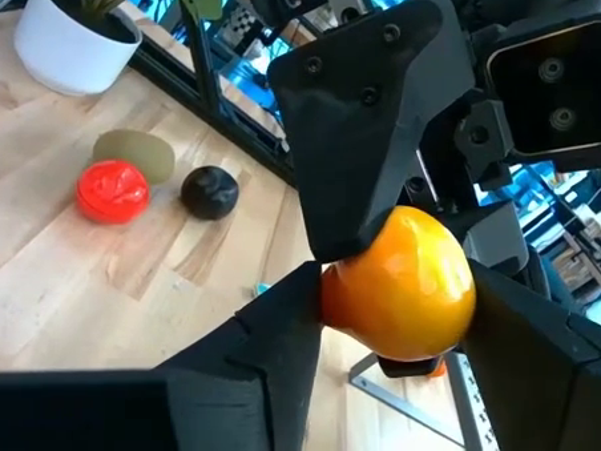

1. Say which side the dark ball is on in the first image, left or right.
left
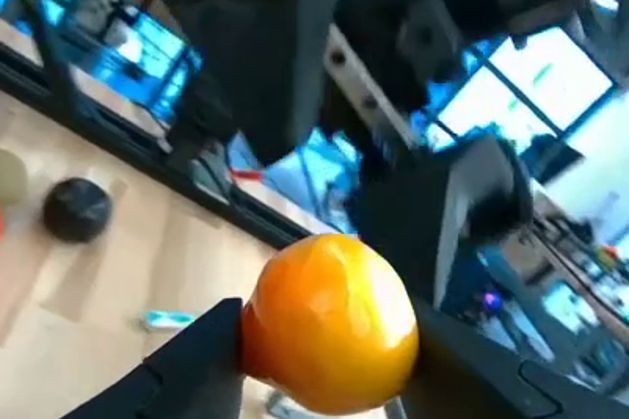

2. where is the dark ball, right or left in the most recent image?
left
